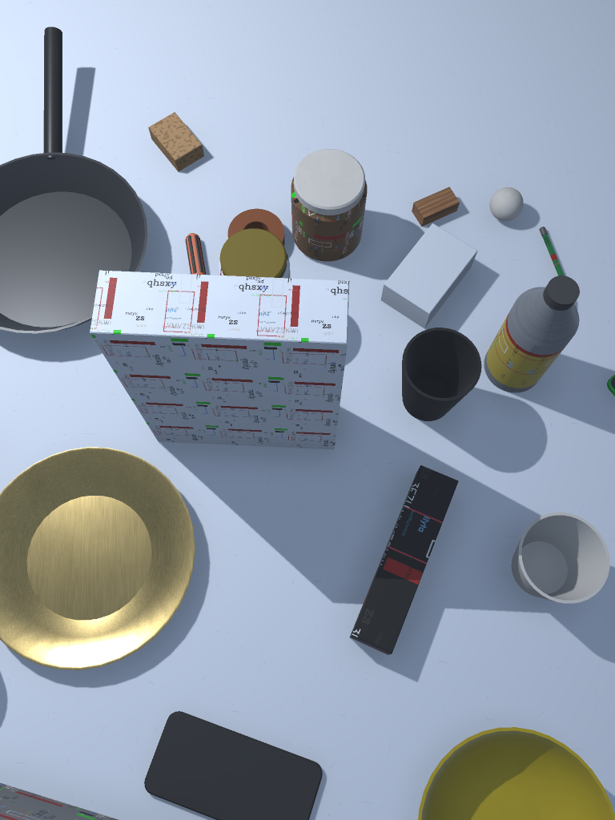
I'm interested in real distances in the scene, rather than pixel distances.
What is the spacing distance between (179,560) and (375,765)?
27.8 centimetres

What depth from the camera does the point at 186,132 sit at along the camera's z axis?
959 mm

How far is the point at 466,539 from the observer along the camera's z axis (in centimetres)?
81.7

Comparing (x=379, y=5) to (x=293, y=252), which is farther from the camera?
(x=379, y=5)

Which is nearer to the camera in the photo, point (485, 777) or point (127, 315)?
point (127, 315)

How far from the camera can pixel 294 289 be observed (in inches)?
23.37

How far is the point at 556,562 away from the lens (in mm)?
805

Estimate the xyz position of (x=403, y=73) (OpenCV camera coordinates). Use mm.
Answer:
(127, -449, 1021)

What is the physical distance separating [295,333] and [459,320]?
374mm

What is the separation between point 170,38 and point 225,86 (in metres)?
0.111

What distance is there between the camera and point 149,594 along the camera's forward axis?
78.9cm

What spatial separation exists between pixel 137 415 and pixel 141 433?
0.023m

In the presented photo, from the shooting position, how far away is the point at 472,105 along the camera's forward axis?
3.294ft

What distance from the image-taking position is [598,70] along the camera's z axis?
102.3 centimetres

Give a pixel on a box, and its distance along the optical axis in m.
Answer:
(227, 355), 0.610 m

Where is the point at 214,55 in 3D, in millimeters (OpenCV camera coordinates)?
(-125, -476, 1030)

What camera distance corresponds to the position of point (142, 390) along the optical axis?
0.697m

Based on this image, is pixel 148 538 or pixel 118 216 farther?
pixel 118 216
